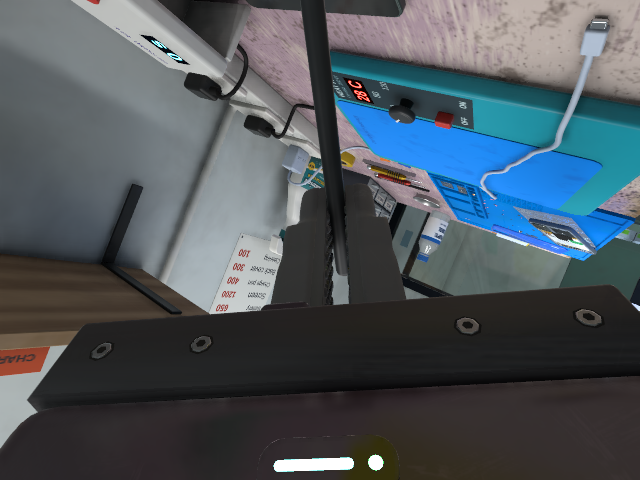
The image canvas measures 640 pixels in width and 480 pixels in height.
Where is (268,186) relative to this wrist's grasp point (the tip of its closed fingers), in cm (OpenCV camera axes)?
(-12.9, -11.2, 73.2)

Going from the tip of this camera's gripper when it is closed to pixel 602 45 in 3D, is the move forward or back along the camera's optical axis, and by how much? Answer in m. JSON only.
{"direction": "forward", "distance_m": 0.066}

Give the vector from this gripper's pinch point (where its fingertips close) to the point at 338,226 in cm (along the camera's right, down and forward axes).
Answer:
(-0.1, 0.9, -1.5)

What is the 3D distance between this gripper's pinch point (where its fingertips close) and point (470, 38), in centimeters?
20.8

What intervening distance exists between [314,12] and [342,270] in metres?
0.093

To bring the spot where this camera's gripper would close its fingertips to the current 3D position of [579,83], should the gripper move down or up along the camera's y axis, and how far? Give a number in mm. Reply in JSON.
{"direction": "up", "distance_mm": 94}

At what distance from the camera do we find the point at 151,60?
57.2cm

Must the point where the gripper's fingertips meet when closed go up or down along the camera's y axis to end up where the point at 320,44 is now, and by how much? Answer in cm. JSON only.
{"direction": "up", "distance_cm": 4.5}

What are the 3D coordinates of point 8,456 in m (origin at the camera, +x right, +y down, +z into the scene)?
(-0.048, 0.033, 0.058)

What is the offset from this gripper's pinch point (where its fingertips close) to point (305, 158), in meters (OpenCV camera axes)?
(-0.037, -0.148, 0.594)

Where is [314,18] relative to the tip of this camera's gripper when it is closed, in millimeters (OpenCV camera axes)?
(-10, -51, -52)

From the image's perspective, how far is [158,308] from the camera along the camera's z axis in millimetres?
531

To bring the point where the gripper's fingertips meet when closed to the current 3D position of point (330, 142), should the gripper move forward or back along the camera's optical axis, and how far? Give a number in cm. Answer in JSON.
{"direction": "back", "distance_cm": 3.2}

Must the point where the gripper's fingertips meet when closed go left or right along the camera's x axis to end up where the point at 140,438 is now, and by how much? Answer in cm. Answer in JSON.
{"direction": "left", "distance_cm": 3.5}

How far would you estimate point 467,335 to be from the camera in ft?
0.221

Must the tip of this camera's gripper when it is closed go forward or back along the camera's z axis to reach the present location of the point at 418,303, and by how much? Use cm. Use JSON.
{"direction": "back", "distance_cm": 8.8}

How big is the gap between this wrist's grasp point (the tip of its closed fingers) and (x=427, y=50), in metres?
0.229

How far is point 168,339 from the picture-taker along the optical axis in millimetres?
76
